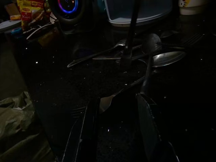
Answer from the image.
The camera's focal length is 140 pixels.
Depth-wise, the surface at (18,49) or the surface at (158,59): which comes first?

the surface at (158,59)

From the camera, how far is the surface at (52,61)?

343 mm

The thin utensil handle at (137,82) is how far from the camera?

211 mm

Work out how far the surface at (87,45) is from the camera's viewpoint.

384 mm

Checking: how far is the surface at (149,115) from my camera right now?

80 mm

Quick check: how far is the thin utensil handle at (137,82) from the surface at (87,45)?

223 mm

